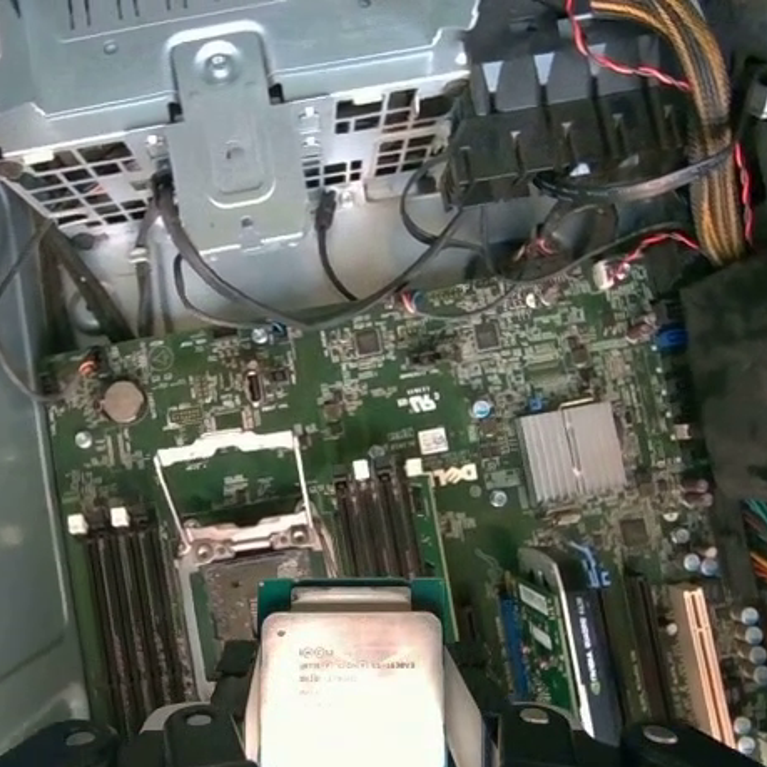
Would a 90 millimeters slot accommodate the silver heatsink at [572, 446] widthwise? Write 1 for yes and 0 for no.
1

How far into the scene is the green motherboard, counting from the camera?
323 millimeters

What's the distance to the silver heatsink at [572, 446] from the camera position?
313 millimeters

